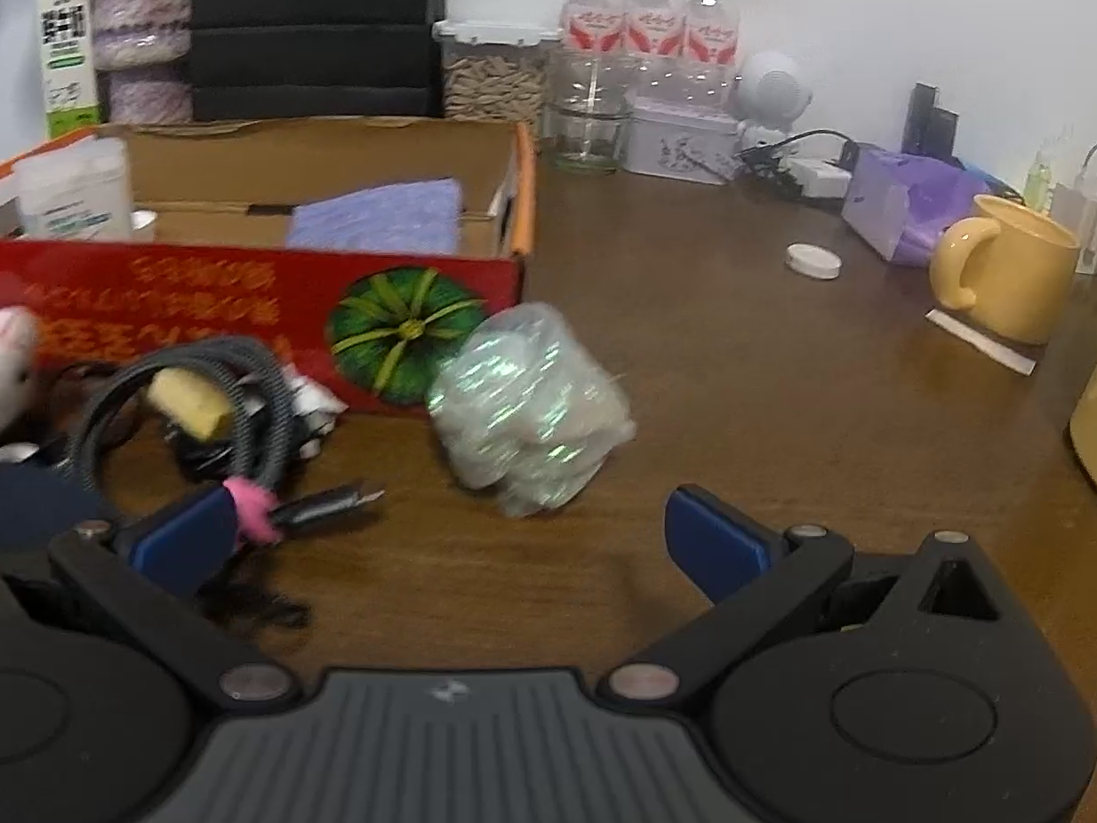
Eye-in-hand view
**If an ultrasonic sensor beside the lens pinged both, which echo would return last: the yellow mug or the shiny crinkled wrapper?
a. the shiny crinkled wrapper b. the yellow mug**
b. the yellow mug

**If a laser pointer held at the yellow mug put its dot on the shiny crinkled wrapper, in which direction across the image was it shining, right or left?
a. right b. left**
b. left

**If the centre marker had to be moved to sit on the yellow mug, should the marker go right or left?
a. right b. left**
a. right

